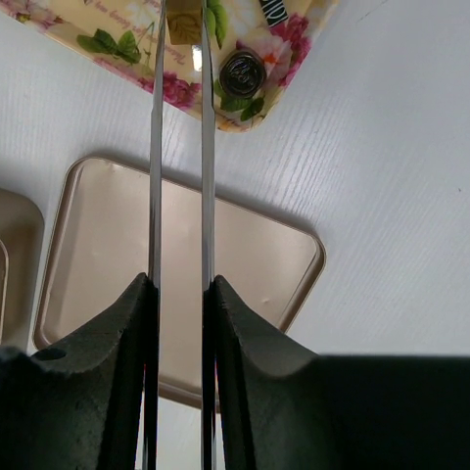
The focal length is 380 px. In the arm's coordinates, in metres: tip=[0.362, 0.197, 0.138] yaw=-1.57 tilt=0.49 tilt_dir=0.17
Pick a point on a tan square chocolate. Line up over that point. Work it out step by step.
Tan square chocolate: at (185, 24)
Where the gripper would land: (200, 194)
Error right in the image ≈ -0.009 m
Error up in the image ≈ 0.100 m
Image right, in the arm's axes = (cos(yaw), sin(yaw)) = (cos(-1.57), sin(-1.57)) = (0.001, -1.000)
Image up, in the arm's axes = (-sin(yaw), cos(yaw)) = (1.000, 0.001)
Move = error right · image right + error up · image up = -0.009 · (0.001, -1.000) + 0.100 · (1.000, 0.001) = (0.100, 0.009) m
Goal = tip + move = (0.362, 0.197) + (0.100, 0.009) = (0.462, 0.206) m
Distance to move = √(0.100² + 0.009²) = 0.100 m
Lined up already (within 0.02 m)? 0.100 ≥ 0.02, so no
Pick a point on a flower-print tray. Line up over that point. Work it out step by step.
Flower-print tray: at (118, 61)
Where the gripper would land: (200, 194)
Error right in the image ≈ -0.047 m
Error up in the image ≈ 0.081 m
Image right, in the arm's axes = (cos(yaw), sin(yaw)) = (cos(-1.57), sin(-1.57)) = (0.001, -1.000)
Image up, in the arm's axes = (-sin(yaw), cos(yaw)) = (1.000, 0.001)
Move = error right · image right + error up · image up = -0.047 · (0.001, -1.000) + 0.081 · (1.000, 0.001) = (0.081, 0.047) m
Goal = tip + move = (0.362, 0.197) + (0.081, 0.047) = (0.443, 0.244) m
Distance to move = √(0.081² + 0.047²) = 0.094 m
Lined up already (within 0.02 m)? 0.094 ≥ 0.02, so no
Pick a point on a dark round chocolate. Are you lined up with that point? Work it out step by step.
Dark round chocolate: at (244, 70)
Where the gripper would land: (200, 194)
Error right in the image ≈ 0.024 m
Error up in the image ≈ 0.077 m
Image right, in the arm's axes = (cos(yaw), sin(yaw)) = (cos(-1.57), sin(-1.57)) = (0.001, -1.000)
Image up, in the arm's axes = (-sin(yaw), cos(yaw)) = (1.000, 0.001)
Move = error right · image right + error up · image up = 0.024 · (0.001, -1.000) + 0.077 · (1.000, 0.001) = (0.077, -0.024) m
Goal = tip + move = (0.362, 0.197) + (0.077, -0.024) = (0.439, 0.173) m
Distance to move = √(0.077² + (-0.024)²) = 0.081 m
Lined up (within 0.02 m)? 0.081 ≥ 0.02, so no
